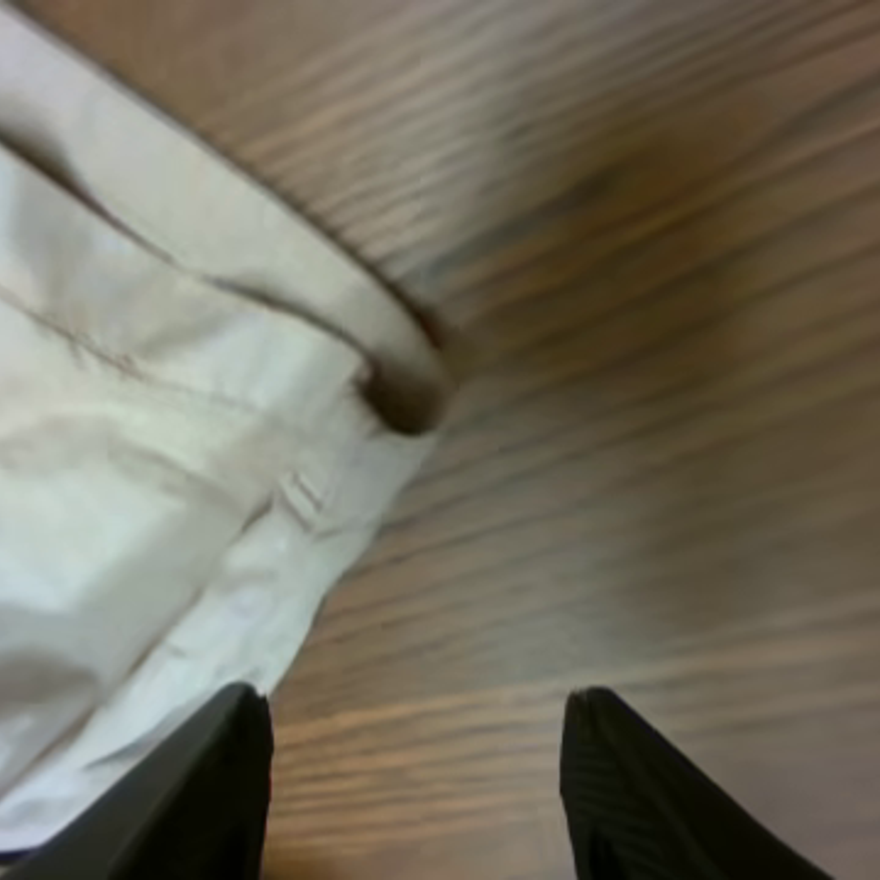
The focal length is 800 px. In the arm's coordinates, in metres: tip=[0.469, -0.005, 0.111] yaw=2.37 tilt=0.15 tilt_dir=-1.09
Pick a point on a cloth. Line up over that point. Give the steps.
Cloth: at (25, 463)
Where the gripper would land: (481, 406)
Offset right in the picture ≈ -0.123 m
Offset up in the picture ≈ -0.019 m
Picture right, in the arm's axes = (cos(yaw), sin(yaw)) = (cos(2.37), sin(2.37)) = (-0.717, 0.697)
Picture up, in the arm's axes = (-sin(yaw), cos(yaw)) = (-0.697, -0.717)
Move = offset right * picture right + offset up * picture up = -0.123 * (-0.717, 0.697) + (-0.019) * (-0.697, -0.717) = (0.101, -0.072) m
New position = tip + move = (0.469, -0.005) + (0.101, -0.072) = (0.570, -0.077) m
Distance to move = sqrt(0.101^2 + (-0.072)^2) = 0.124 m
Lined up to begin with (within 0.02 m)? 0.124 >= 0.02, so no
